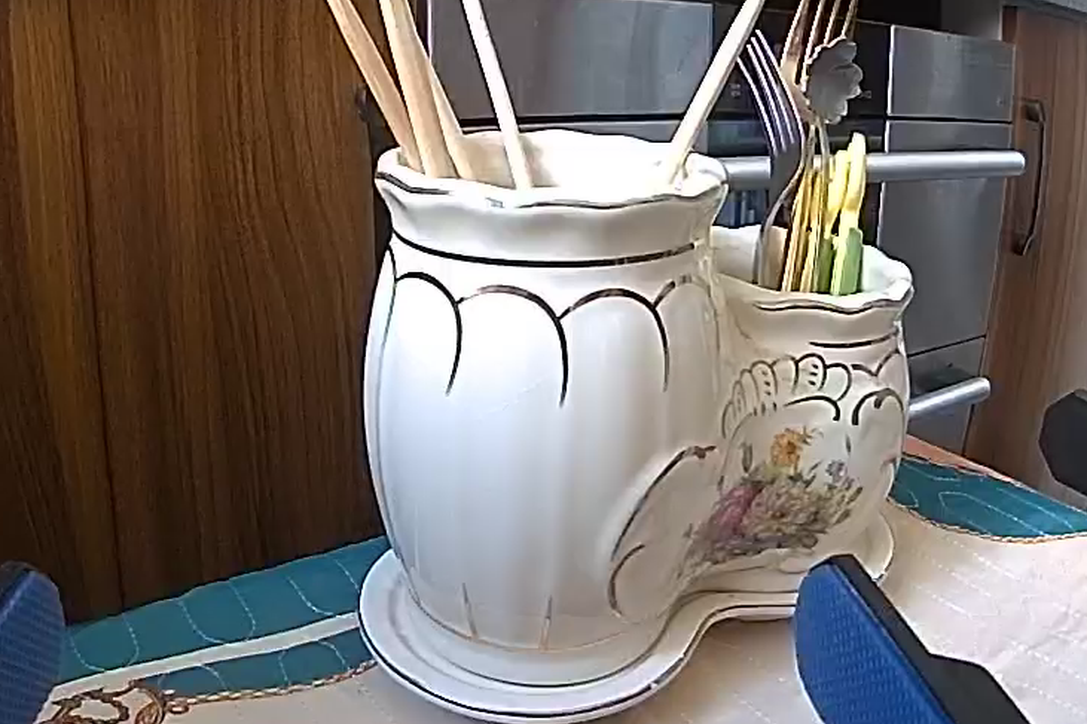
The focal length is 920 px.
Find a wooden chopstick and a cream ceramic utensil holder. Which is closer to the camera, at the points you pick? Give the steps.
Wooden chopstick: at (518, 161), depth: about 24.8 cm
Cream ceramic utensil holder: at (608, 428), depth: about 19.5 cm
Compare the depths: 19.5 < 24.8
Answer: cream ceramic utensil holder
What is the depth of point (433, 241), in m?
0.202
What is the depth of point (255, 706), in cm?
24.2
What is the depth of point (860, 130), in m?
0.634
